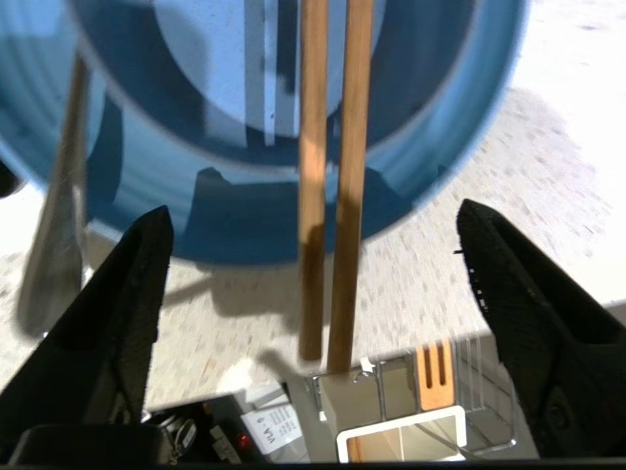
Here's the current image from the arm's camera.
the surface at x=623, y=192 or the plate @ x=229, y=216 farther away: surface at x=623, y=192
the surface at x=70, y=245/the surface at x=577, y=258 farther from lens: surface at x=577, y=258
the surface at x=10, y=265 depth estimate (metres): 0.16
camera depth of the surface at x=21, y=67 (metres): 0.15
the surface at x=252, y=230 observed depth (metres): 0.17
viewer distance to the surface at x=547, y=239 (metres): 0.22
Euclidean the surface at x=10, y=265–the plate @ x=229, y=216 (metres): 0.09
